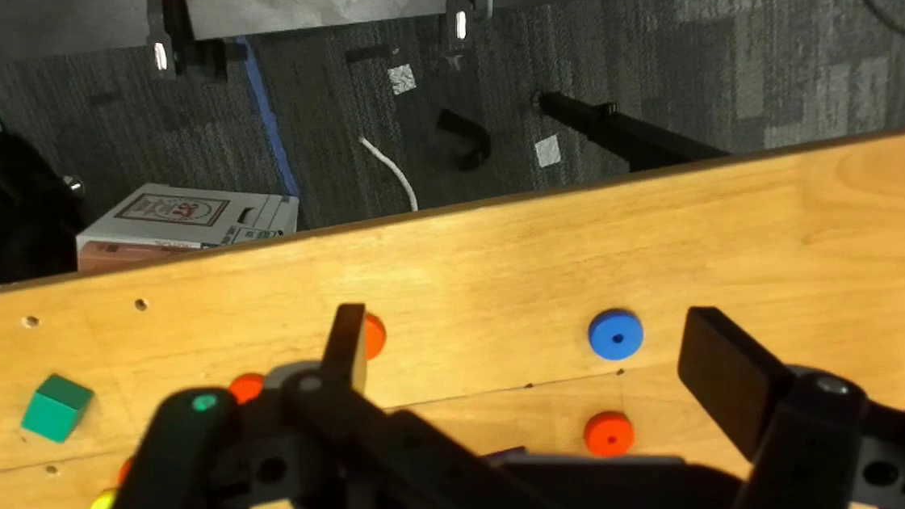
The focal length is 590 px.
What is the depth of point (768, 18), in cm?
117.8
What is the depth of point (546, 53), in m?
1.191
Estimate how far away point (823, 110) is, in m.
1.244
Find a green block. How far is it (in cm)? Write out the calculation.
Position in the image: (60, 401)
Endpoints: (32, 397), (80, 419)
Span in pixels = sqrt((80 - 32)^2 + (419 - 397)^2) = 53 px
True span ≈ 3.5 cm
Depth = focal length * true span / span in pixels = 590 * 3.5 / 53 = 39.0 cm
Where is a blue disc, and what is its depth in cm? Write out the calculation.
Position in the image: (616, 328)
Endpoints: (588, 335), (643, 335)
Span in pixels = 643 - 588 = 55 px
True span ≈ 3.8 cm
Depth = focal length * true span / span in pixels = 590 * 3.8 / 55 = 40.8 cm
